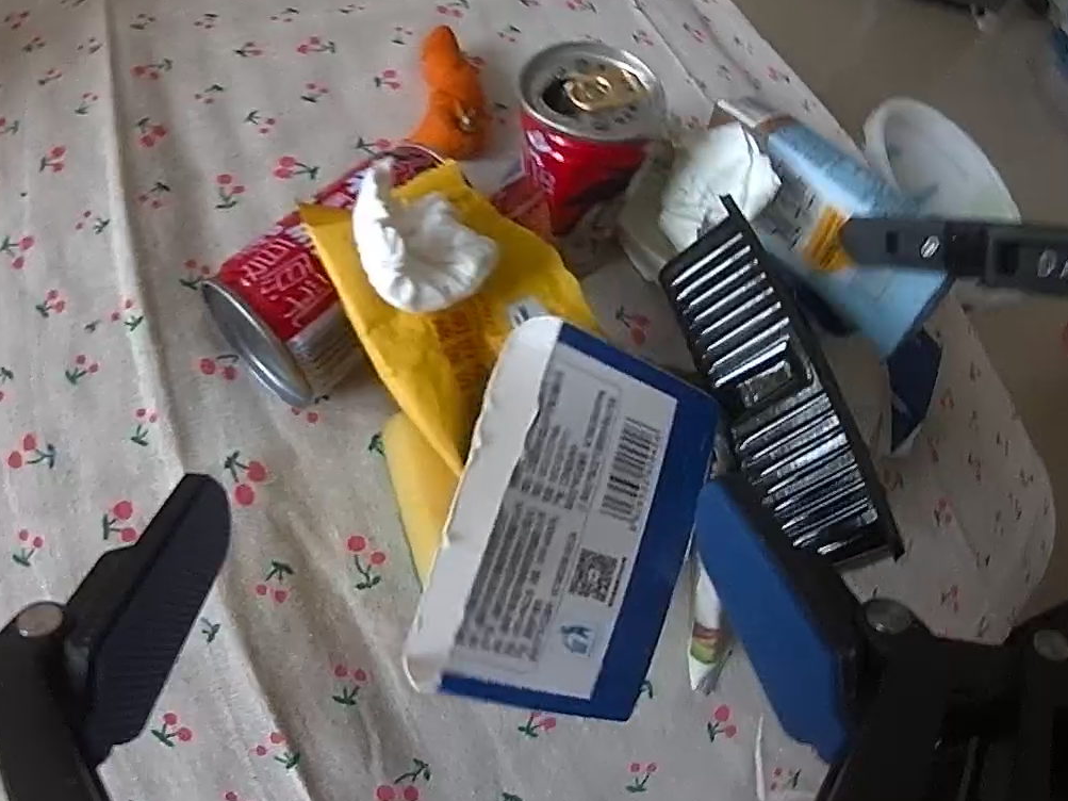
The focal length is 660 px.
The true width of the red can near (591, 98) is 4.1 centimetres.
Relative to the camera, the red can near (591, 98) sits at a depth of 19.7 centimetres.
